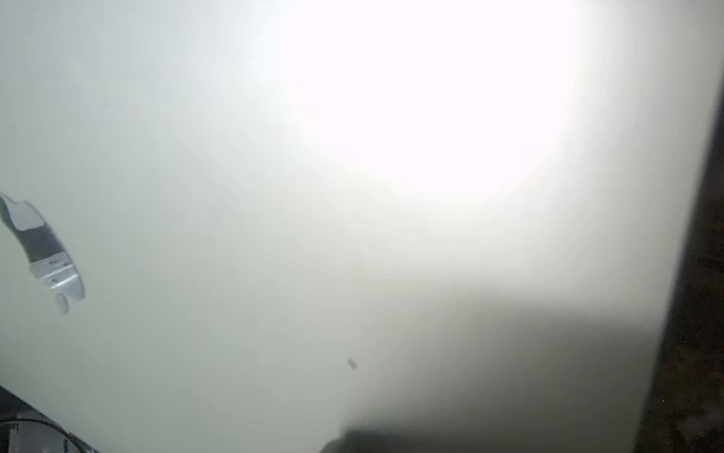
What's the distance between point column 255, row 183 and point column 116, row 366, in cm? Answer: 9.8
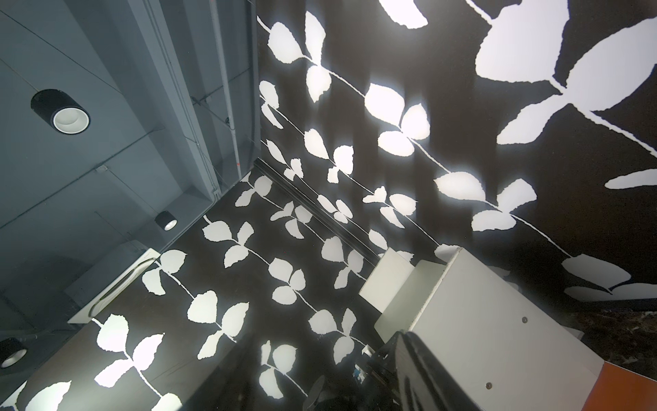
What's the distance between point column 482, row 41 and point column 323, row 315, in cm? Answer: 77.4
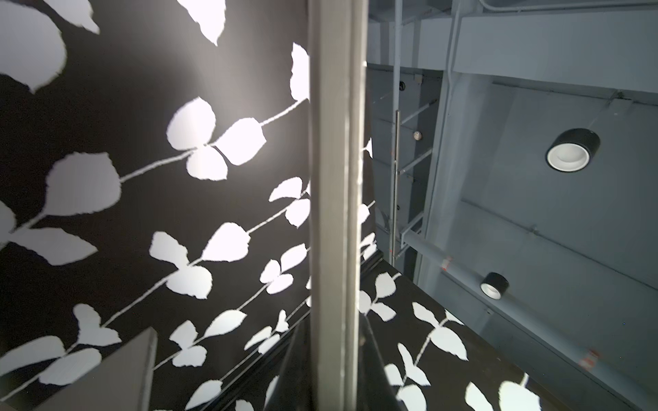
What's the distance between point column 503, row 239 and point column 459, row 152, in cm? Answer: 109.4
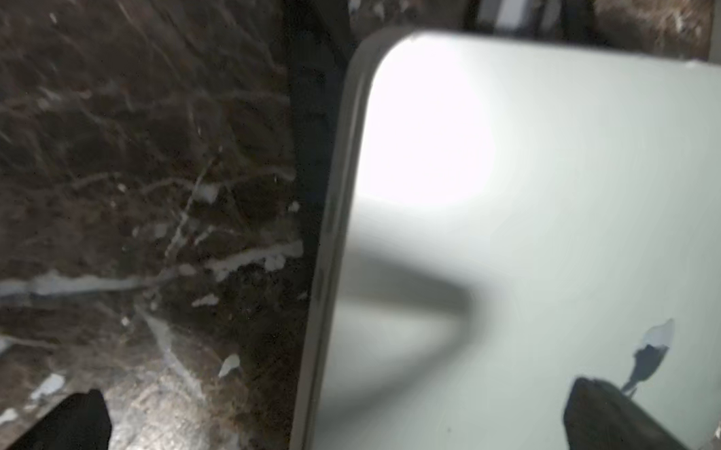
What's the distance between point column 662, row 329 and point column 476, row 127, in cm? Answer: 14.5
